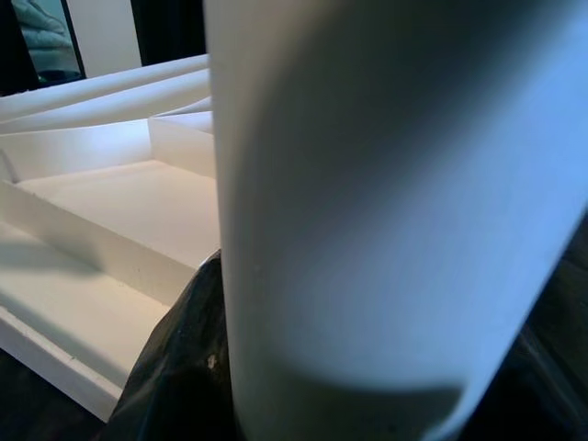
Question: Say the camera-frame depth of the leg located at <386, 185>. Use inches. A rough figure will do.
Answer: It's 2 inches away.

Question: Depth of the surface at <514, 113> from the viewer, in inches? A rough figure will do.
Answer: The depth is 2 inches.

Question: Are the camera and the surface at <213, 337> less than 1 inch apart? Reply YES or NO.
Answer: NO

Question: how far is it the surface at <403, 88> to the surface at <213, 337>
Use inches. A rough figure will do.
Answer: About 2 inches apart.

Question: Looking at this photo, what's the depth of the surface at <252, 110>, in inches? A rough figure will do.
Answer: 2 inches, roughly.

